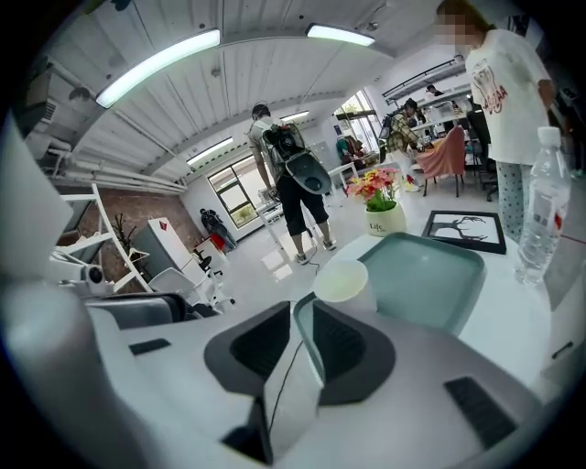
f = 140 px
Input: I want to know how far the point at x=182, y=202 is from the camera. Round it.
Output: 372 cm.
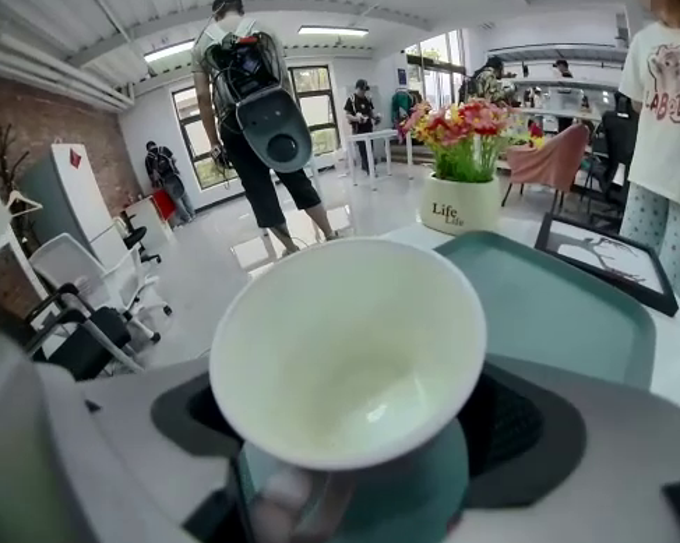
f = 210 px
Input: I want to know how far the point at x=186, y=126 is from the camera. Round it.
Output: 291 cm.
